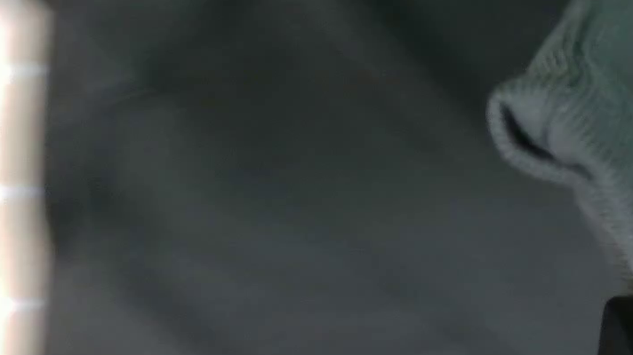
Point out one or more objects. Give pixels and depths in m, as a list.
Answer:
- shirt [300, 201]: 0.289 m

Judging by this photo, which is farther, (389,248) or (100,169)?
(389,248)

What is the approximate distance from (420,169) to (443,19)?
5.5 centimetres

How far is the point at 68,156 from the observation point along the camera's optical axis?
260 millimetres

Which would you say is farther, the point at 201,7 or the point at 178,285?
the point at 178,285

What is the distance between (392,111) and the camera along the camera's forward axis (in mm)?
284

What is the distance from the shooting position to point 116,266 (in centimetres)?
27.9

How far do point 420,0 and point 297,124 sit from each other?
2.37 inches

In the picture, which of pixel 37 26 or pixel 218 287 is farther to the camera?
pixel 218 287

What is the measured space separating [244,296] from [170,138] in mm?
67

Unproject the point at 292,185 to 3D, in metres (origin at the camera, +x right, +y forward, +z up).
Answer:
(-0.009, 0.286, -0.003)

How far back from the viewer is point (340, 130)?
0.283 meters

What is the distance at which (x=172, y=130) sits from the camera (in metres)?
0.268

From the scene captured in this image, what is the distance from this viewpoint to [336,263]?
302 millimetres

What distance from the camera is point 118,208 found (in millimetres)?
272

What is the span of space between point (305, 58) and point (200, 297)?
0.094 m

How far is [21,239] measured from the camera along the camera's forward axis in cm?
26.3

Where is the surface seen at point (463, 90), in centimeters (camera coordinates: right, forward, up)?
(5.3, 28.4, 3.1)
